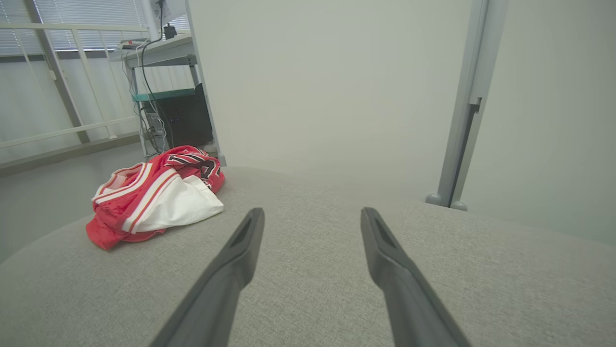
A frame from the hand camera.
Depth of pixel (79,136) from the viewer, in inches? Digits only.
=> 83.7
checking depth order, pixel (267,179) or pixel (279,217) nearer the camera?
=> pixel (279,217)
i need the depth for pixel (352,42)
In inches, please. Digits only.
=> 24.9
